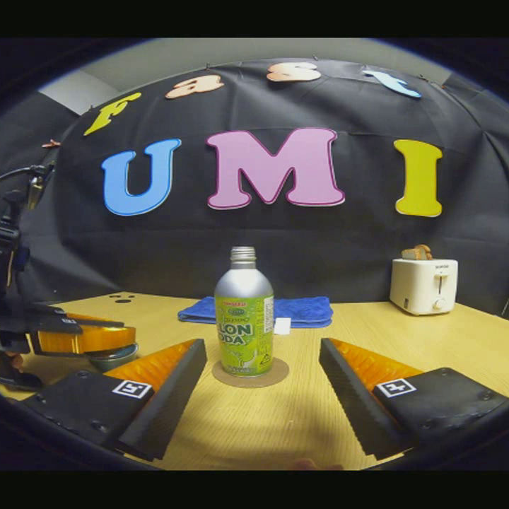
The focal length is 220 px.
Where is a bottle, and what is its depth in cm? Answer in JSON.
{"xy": [244, 311], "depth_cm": 21.9}
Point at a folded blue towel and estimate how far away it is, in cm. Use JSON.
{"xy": [296, 309], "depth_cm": 48.4}
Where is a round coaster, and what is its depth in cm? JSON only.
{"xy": [252, 381], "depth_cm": 23.2}
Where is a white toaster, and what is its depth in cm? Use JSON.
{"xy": [423, 285], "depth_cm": 38.7}
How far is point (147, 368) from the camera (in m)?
0.10
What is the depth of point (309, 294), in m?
0.59
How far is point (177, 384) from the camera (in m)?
0.09
